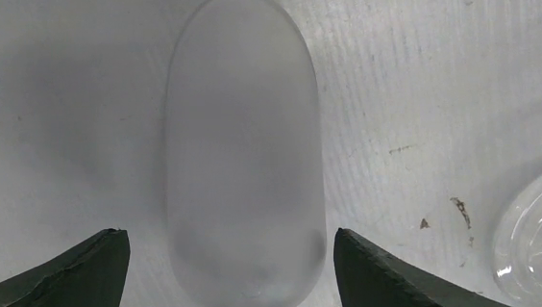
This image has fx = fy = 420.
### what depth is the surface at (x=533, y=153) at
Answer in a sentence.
I'd say 7.0in.

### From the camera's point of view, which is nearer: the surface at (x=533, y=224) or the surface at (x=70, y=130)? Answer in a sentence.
The closer one is the surface at (x=70, y=130).

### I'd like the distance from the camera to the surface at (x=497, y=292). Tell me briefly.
Close to 7.8in.

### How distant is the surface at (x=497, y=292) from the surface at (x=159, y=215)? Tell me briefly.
~6.3in

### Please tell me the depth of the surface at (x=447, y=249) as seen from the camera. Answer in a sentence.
The surface at (x=447, y=249) sits about 7.4in away.

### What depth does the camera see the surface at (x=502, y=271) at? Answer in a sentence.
It's 7.7in away.

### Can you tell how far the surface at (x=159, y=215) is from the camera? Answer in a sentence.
The camera is 6.7in from the surface at (x=159, y=215).

